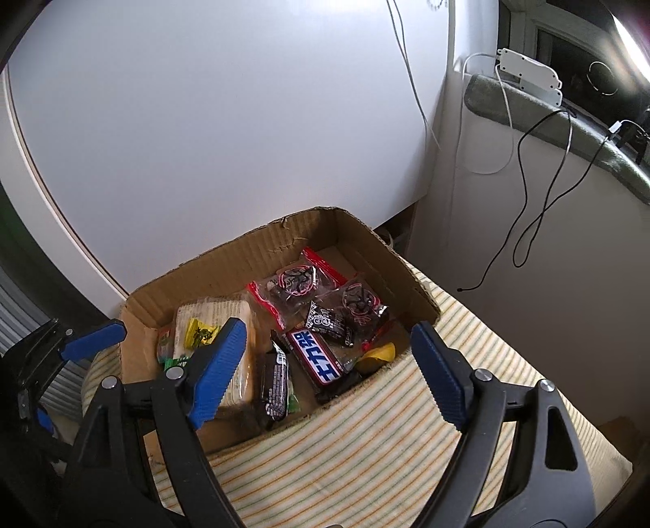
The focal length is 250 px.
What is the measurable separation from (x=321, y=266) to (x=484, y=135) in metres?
0.408

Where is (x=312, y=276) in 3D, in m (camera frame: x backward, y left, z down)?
(-0.233, 0.013, 0.018)

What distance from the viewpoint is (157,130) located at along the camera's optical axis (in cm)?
16.6

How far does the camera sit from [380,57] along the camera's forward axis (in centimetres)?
25.9

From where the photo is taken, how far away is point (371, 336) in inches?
7.79

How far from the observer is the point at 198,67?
153 mm

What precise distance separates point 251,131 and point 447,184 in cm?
44.9

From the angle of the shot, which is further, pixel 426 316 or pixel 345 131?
pixel 345 131

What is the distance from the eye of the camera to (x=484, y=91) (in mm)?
309

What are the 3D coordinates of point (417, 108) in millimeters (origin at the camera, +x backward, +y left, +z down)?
(-368, -162, -264)

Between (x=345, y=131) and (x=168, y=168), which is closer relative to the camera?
(x=168, y=168)

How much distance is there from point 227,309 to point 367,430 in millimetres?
161

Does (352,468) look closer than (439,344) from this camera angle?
No

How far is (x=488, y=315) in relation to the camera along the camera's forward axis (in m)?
0.554

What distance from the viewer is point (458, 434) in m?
0.154

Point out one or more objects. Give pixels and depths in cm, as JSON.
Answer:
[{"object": "white panel", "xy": [203, 122], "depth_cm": 19.2}, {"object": "yellow wrapper", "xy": [378, 355], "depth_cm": 17.1}, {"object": "small black glossy packet", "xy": [331, 323], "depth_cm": 21.2}, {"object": "striped cloth", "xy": [366, 447], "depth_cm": 16.0}, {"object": "slim black wrapped bar", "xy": [274, 384], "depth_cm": 16.6}]

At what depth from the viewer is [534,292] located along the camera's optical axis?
16.07 inches

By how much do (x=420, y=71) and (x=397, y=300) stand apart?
14.70 inches
